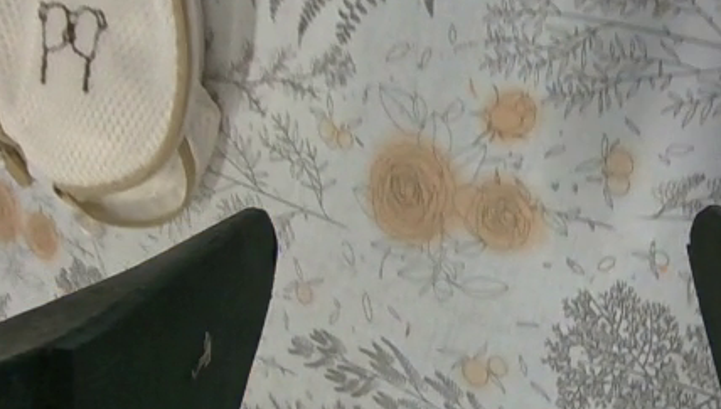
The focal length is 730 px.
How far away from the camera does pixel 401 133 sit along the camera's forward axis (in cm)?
29.9

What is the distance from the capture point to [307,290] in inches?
13.54

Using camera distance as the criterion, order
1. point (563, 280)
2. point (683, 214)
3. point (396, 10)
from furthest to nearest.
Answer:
point (396, 10)
point (563, 280)
point (683, 214)

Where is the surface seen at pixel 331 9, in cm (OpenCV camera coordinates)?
(-1.2, -8.3, 30.8)

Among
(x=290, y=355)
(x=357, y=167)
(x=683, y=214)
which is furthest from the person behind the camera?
(x=290, y=355)

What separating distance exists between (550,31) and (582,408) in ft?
0.468

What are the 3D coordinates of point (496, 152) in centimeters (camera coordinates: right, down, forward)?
(5.2, -2.0, 27.5)

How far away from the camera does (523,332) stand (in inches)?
11.15

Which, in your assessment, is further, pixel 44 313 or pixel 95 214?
pixel 95 214

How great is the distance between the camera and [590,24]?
0.244 meters

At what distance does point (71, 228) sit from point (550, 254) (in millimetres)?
282

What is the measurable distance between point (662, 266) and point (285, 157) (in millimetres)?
172

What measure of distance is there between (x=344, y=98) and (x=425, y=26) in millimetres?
50

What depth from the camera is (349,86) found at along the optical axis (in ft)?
1.017

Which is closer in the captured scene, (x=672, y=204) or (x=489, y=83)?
(x=672, y=204)

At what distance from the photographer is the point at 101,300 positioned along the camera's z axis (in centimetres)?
10.4

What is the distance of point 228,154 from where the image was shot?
358mm

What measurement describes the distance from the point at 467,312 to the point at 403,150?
0.070m

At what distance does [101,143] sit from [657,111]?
0.244 metres

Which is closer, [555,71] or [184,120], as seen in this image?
[555,71]

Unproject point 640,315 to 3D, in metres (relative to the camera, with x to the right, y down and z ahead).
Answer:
(0.101, 0.040, 0.254)

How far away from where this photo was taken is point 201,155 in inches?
14.23

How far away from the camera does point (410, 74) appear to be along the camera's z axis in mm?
291
